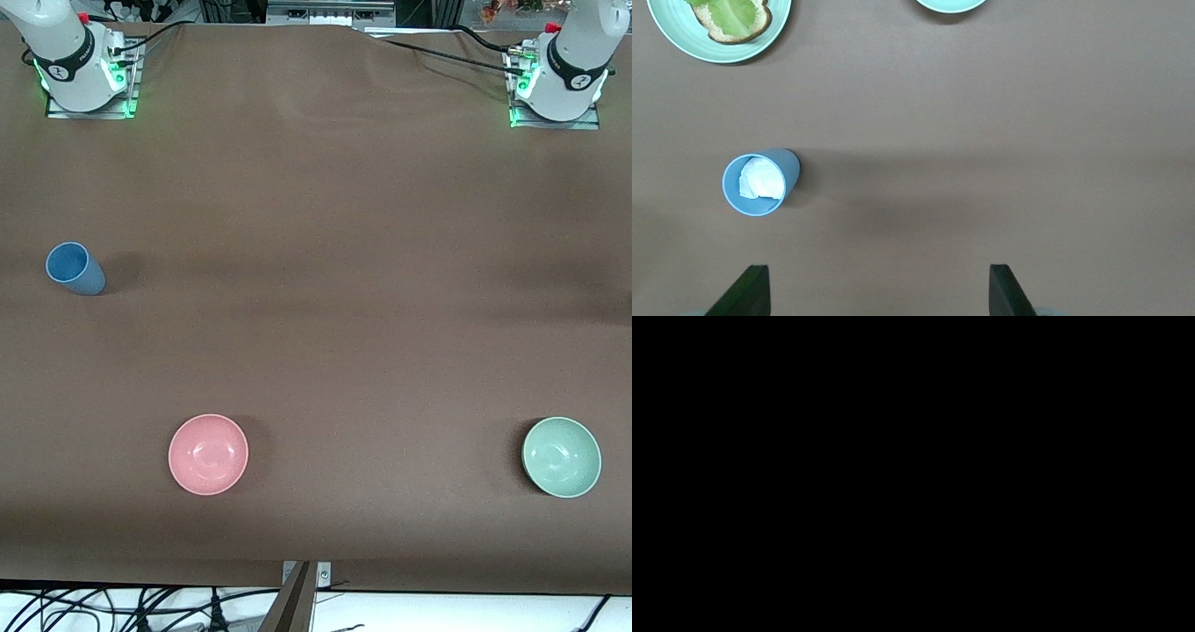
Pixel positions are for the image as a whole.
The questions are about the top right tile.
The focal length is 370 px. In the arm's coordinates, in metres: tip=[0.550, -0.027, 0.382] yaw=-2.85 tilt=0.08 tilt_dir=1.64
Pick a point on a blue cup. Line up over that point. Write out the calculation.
Blue cup: at (760, 184)
Where the gripper would land: (902, 129)
Error right in the image ≈ -0.191 m
Error up in the image ≈ -0.061 m
Image right, in the arm's axes = (cos(yaw), sin(yaw)) = (cos(-2.85), sin(-2.85)) = (-0.958, -0.287)
Image up, in the arm's axes = (-sin(yaw), cos(yaw)) = (0.287, -0.958)
Move = error right · image right + error up · image up = -0.191 · (-0.958, -0.287) + (-0.061) · (0.287, -0.958) = (0.165, 0.113) m
Target = tip + move = (0.550, -0.027) + (0.165, 0.113) = (0.715, 0.086) m
Distance to move = √(0.165² + 0.113²) = 0.200 m
Lined up already (within 0.02 m)? 0.200 ≥ 0.02, so no
